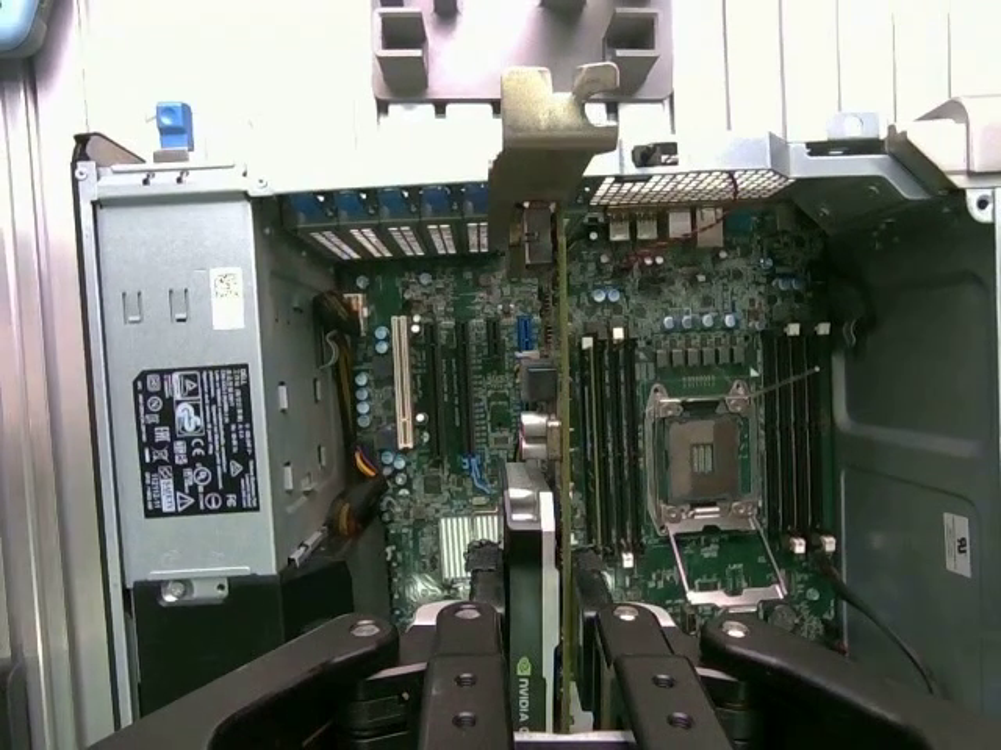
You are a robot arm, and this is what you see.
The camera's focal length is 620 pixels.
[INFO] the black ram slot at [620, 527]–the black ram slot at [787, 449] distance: 5in
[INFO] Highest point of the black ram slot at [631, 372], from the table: 1in
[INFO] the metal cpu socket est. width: 2in
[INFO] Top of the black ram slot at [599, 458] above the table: 1in
